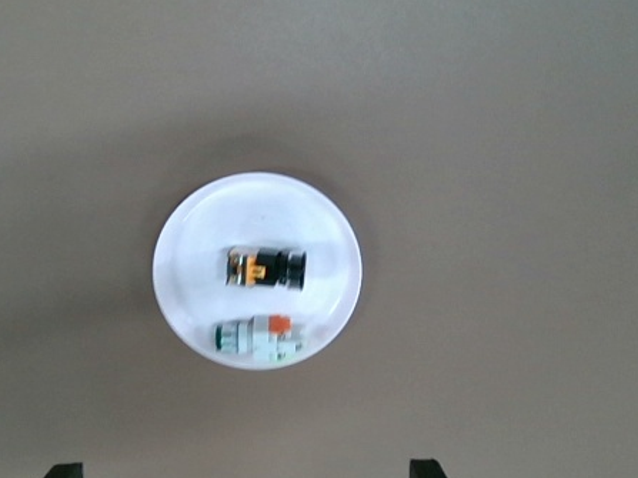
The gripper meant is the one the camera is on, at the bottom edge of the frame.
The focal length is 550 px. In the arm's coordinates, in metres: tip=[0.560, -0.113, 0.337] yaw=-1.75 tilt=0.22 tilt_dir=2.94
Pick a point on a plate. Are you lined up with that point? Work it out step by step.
Plate: at (246, 210)
Going straight down, the gripper lands at: (267, 208)
Gap right in the picture ≈ -0.019 m
Gap up in the picture ≈ -0.001 m
Picture right, in the arm's axes = (cos(yaw), sin(yaw)) = (cos(-1.75), sin(-1.75)) = (-0.178, -0.984)
Picture up, in the arm's axes = (-sin(yaw), cos(yaw)) = (0.984, -0.178)
Move = gap right × picture right + gap up × picture up = -0.019 × (-0.178, -0.984) + (-0.001) × (0.984, -0.178) = (0.002, 0.019) m
New position = tip + move = (0.560, -0.113) + (0.002, 0.019) = (0.562, -0.094) m
Length of the move = √(0.002² + 0.019²) = 0.019 m
Lined up (within 0.02 m)? 0.019 < 0.02, so yes
